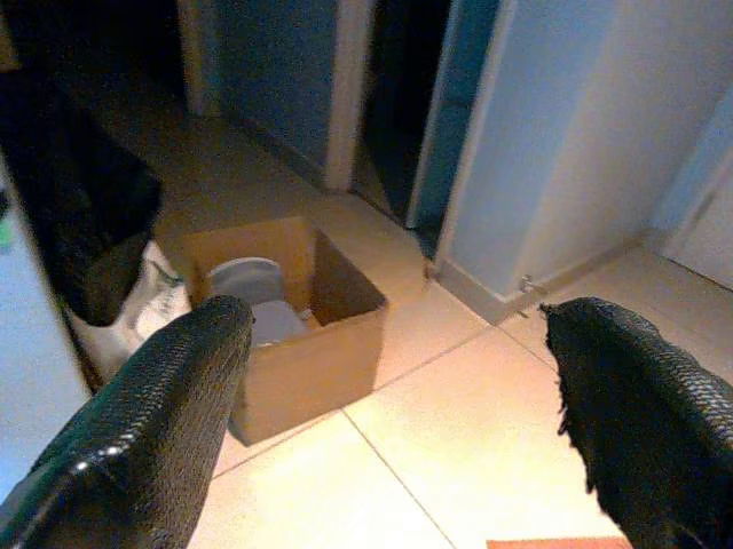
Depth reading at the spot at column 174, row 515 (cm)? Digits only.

6.7

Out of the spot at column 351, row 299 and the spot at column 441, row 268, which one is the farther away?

spot at column 441, row 268

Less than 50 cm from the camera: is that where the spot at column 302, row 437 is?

No

